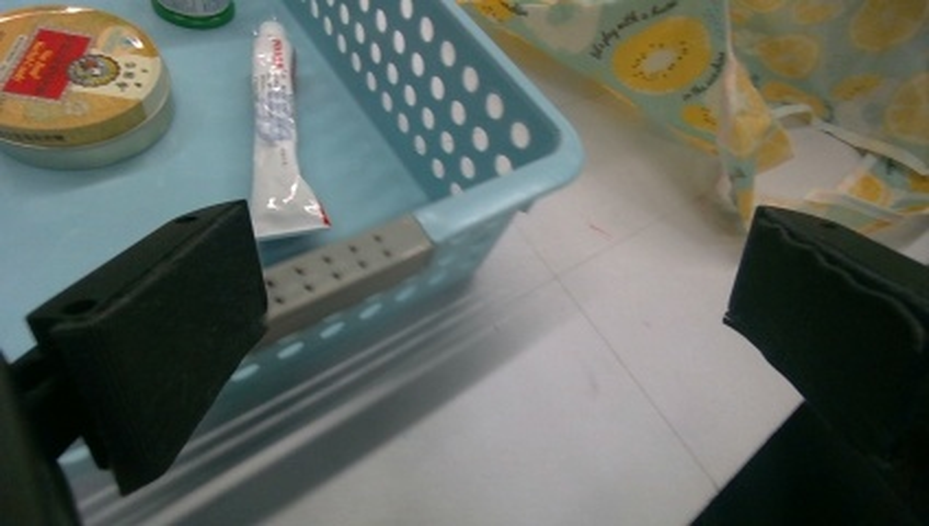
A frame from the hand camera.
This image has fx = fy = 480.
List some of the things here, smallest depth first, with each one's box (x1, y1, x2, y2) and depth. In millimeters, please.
1. round yellow tin: [0, 7, 173, 169]; 180 mm
2. white toothpaste tube: [250, 22, 329, 239]; 183 mm
3. blue plastic basket: [0, 0, 583, 357]; 210 mm
4. yellow fruit print bag: [460, 0, 929, 232]; 242 mm

